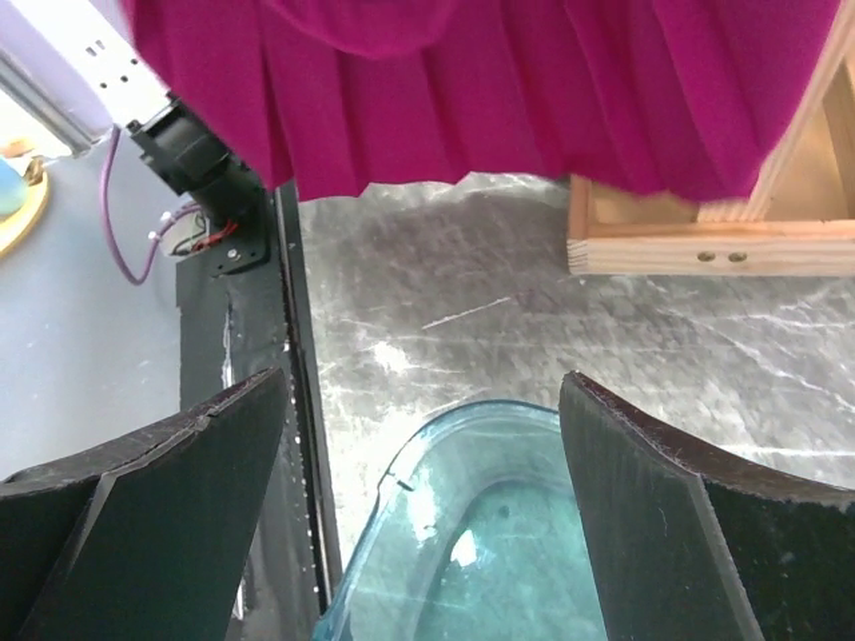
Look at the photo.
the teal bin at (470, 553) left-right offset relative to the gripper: right: 2.9 centimetres
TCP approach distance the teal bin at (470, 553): 3.0 centimetres
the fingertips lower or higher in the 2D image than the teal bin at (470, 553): higher
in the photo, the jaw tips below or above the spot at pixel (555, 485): above
